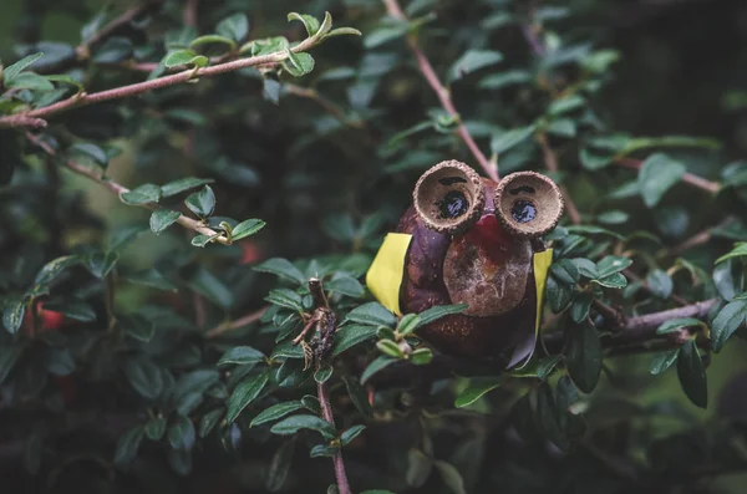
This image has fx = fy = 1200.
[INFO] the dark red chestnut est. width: 3 centimeters.
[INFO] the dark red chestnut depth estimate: 24 centimeters.
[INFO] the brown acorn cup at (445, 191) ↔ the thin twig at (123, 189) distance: 8 centimeters.
